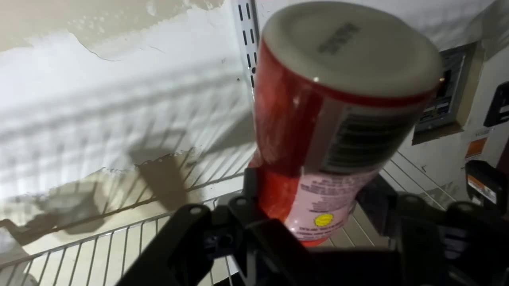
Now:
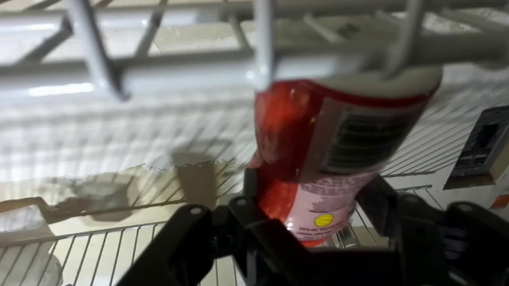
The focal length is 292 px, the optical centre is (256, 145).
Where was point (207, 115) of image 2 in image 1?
[153, 107]
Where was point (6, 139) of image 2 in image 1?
out of view
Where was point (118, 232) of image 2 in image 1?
[92, 240]
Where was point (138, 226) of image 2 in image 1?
[111, 232]
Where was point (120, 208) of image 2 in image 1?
[91, 217]
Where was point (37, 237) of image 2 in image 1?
[12, 260]
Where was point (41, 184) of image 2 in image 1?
[5, 205]
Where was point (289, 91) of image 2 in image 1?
moved
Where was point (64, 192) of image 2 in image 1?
[30, 210]
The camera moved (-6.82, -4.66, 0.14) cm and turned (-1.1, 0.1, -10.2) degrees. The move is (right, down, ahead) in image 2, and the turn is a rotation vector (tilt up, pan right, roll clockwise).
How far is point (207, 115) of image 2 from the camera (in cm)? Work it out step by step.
Same point in image 1: (153, 107)
Lens distortion: small
Without the rotation = (153, 107) rotated by (1.1, -0.1, 10.2) degrees = (161, 84)
Shift in x = 161 - 207 = -46 px
Pixels from centre = 161 - 256 = -95 px
Depth = (focal length · move right - pixels from centre · move ahead) / shift = (292 · (-6.82) - (-95) · 0.14) / (-46) = (-1991.44 - (-13.3)) / (-46) = -1978.14 / (-46) = 43.0 cm
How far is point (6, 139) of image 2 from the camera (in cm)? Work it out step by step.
Same point in image 1: out of view, so can't triangulate
Estimated depth ≈ 41.0 cm
